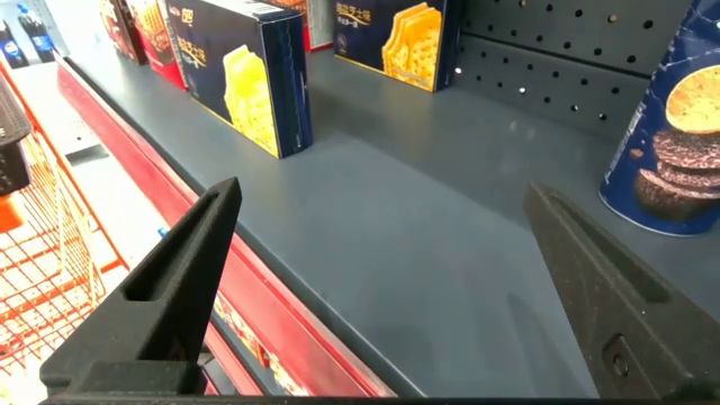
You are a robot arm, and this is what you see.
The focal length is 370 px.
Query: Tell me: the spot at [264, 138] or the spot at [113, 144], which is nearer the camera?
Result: the spot at [264, 138]
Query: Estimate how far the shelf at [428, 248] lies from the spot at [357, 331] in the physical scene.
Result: about 7.2 cm
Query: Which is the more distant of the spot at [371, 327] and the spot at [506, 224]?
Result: the spot at [506, 224]
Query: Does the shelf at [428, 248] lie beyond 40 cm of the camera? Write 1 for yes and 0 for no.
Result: 0
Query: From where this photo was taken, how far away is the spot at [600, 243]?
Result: about 9.4 cm
